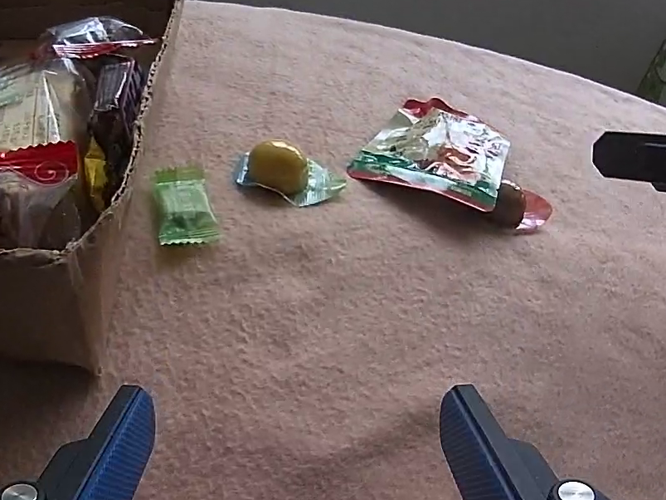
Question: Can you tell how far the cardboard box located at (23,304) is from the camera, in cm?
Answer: 11.9 cm

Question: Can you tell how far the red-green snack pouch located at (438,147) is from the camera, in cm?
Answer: 25.6 cm

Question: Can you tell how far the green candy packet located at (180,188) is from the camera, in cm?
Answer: 21.3 cm

